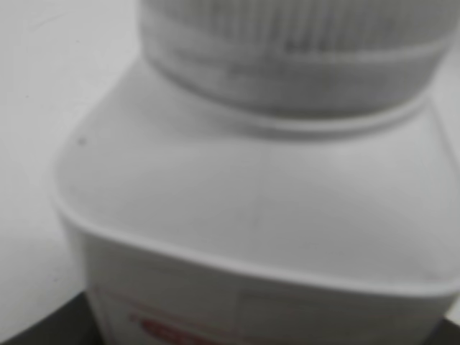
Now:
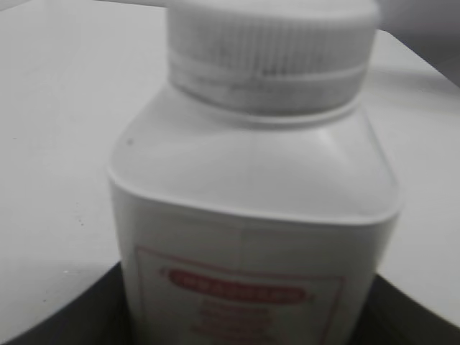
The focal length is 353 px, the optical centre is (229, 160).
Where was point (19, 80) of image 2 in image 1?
[38, 33]
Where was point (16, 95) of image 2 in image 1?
[34, 50]
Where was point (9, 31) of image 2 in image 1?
out of view
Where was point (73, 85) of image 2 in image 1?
[94, 39]
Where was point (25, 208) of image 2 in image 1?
[43, 177]
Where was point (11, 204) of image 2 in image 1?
[29, 172]
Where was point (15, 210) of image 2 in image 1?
[32, 180]
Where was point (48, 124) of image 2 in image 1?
[67, 83]
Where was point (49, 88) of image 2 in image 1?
[69, 41]
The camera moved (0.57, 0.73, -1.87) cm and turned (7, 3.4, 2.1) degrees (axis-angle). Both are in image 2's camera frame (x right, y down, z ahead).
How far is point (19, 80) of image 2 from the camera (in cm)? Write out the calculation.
In image 1: (38, 33)
Lens distortion: small
Without the rotation = (38, 33) rotated by (-7, -3.4, -2.1) degrees = (13, 84)
Disparity in x = 13 - 19 = -6 px, too small to triangulate
Depth ≈ 30.5 cm
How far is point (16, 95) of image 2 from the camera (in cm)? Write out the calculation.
In image 1: (34, 50)
Lens distortion: small
Without the rotation = (34, 50) rotated by (-7, -3.4, -2.1) degrees = (9, 100)
Disparity in x = 9 - 16 = -7 px, too small to triangulate
Depth ≈ 28.0 cm
